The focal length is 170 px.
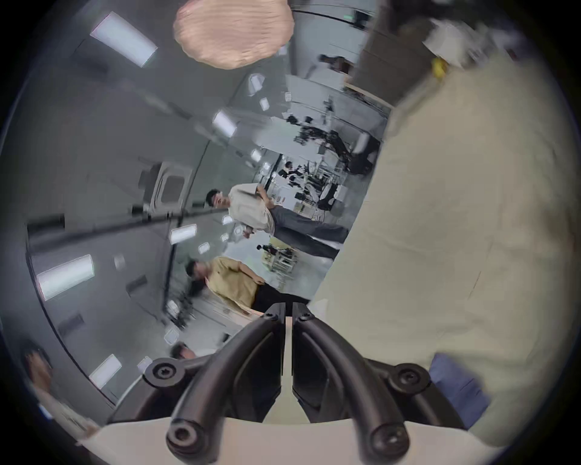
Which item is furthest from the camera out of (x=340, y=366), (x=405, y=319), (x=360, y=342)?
(x=360, y=342)

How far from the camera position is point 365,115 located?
7.571ft

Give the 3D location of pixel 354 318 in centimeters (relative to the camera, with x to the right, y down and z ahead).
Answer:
(21.0, 28.2, 49.8)

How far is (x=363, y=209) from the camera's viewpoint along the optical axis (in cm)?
85.3

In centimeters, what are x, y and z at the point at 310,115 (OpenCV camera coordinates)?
(41.5, -257.7, 315.7)

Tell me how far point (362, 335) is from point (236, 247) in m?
7.279

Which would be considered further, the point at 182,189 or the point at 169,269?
the point at 169,269

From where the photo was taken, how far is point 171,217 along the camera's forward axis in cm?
374.0

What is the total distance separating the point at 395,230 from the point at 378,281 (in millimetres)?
175

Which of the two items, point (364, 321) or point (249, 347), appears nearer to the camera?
point (249, 347)

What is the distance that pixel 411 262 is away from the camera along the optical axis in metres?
0.374

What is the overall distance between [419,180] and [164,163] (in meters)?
3.408

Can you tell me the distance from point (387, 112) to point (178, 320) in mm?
8771

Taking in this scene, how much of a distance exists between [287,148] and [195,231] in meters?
4.101

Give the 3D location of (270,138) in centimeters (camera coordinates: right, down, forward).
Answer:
(-70.2, -331.6, 541.0)

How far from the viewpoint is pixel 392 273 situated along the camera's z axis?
42.9cm

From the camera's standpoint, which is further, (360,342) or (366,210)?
(366,210)

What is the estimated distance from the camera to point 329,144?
2.409 m

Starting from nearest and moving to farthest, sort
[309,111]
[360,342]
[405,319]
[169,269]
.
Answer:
[405,319] → [360,342] → [309,111] → [169,269]

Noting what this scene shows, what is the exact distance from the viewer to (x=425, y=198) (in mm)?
393

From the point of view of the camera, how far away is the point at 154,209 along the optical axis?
2545 mm

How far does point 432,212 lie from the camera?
351mm

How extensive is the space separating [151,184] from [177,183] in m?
0.617
